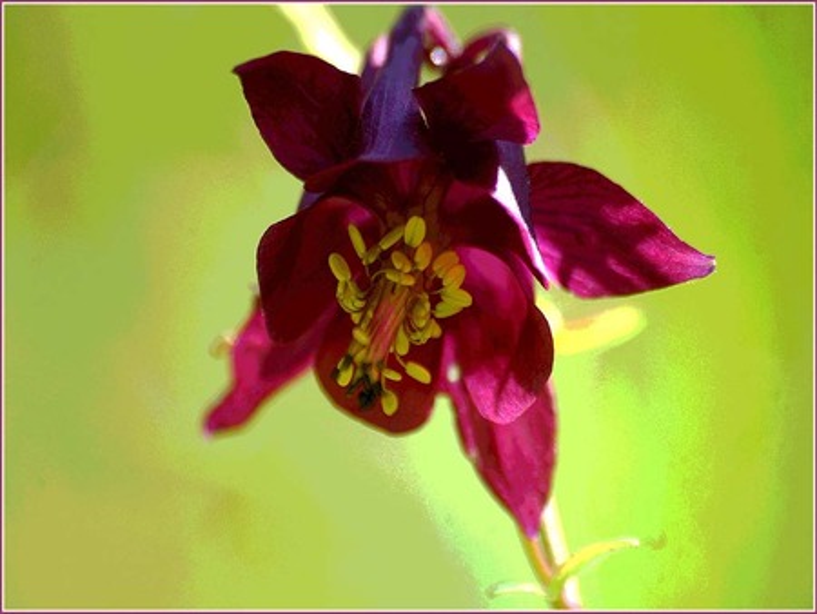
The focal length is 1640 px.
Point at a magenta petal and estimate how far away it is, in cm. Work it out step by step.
Position in the image: (605, 235)
Endpoints: (531, 191), (701, 277)
Apparent size = sqrt((701 - 531)^2 + (277 - 191)^2) = 191 px
Real size: about 1.7 cm
Depth = focal length * real size / apparent size = 1640 * 1.7 / 191 = 14.6 cm
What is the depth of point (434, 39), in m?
0.164
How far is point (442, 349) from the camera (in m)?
0.158
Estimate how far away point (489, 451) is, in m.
0.160
